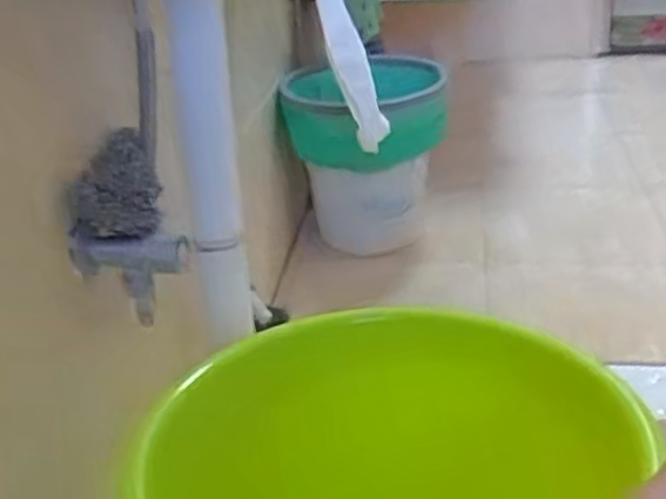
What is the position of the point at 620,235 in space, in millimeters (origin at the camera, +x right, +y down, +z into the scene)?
(455, -22, 1309)

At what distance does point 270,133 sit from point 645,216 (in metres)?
0.653

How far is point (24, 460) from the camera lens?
0.580m

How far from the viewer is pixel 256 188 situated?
1398 millimetres

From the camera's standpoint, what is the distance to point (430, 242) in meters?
1.350

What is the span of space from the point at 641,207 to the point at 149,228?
1065 mm

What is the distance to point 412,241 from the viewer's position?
1.327 metres

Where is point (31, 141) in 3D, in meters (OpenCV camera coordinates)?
(-0.198, -0.071, 0.546)

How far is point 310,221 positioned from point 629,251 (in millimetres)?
559

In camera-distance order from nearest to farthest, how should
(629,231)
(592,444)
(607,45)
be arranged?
(592,444) < (629,231) < (607,45)

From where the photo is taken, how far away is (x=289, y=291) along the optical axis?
4.281 ft

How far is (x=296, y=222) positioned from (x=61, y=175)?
95.2 cm

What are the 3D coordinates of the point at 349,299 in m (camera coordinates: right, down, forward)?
(0.027, 0.082, 1.348)

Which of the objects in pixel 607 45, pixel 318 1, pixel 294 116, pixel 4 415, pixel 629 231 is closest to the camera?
pixel 4 415

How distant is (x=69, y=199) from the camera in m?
0.581

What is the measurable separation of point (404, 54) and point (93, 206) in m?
0.949

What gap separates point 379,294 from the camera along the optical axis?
135.8 cm

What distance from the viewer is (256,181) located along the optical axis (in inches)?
54.28

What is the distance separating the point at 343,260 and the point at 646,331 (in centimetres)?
45.8

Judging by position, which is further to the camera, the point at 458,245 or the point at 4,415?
the point at 458,245

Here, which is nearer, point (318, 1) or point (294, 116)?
point (318, 1)

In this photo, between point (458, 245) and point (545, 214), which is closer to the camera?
point (458, 245)

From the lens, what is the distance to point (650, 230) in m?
1.360
